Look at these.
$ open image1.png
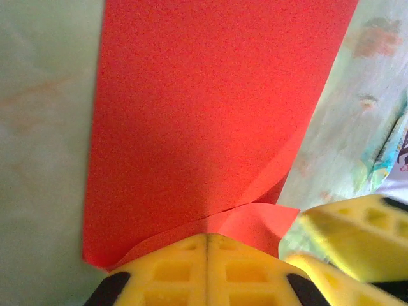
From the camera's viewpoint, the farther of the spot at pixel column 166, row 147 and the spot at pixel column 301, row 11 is the spot at pixel column 301, row 11.
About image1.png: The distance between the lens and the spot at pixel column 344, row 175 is 0.250m.
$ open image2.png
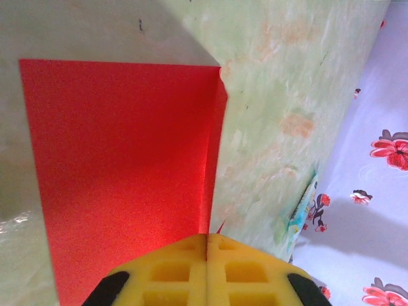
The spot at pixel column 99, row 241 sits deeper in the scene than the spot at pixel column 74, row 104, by 0.028m.
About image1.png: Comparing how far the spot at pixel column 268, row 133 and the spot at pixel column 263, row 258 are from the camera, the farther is the spot at pixel column 268, row 133.
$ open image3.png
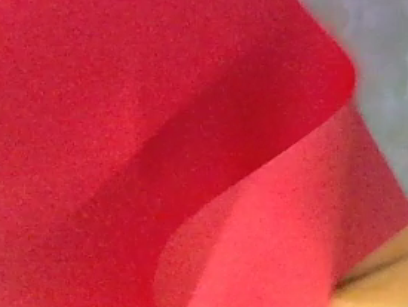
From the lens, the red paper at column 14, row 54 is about 0.103m away.
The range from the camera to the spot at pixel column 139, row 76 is 0.114m.
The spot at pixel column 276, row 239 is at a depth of 0.127m.
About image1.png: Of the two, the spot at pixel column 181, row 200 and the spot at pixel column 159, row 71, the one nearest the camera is the spot at pixel column 159, row 71.
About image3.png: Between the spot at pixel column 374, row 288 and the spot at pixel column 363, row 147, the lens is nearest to the spot at pixel column 374, row 288.
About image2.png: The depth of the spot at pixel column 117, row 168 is 0.107m.
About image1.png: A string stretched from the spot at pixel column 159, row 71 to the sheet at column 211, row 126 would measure 0.025m.
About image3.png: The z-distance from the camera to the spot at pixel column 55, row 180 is 0.105m.
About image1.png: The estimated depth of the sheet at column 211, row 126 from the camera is 0.074m.
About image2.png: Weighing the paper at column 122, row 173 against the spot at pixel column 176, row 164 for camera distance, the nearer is the paper at column 122, row 173.
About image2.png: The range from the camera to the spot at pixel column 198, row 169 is 0.157m.
